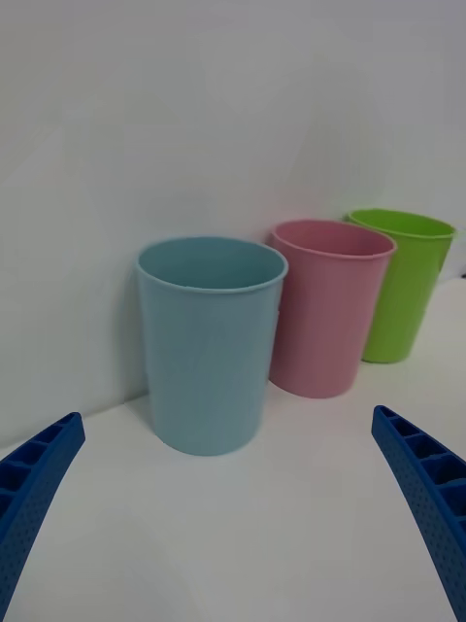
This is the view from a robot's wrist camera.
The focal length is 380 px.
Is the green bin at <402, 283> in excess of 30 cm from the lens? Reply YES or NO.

YES

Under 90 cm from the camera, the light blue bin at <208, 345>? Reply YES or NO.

YES

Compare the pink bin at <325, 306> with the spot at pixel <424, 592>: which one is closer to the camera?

The spot at pixel <424, 592> sits closer.

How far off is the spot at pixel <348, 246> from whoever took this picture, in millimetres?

570 mm.

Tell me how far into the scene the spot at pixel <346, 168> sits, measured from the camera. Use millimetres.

Roughly 595 mm.

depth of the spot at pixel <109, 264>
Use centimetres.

It's 44.4 cm away.

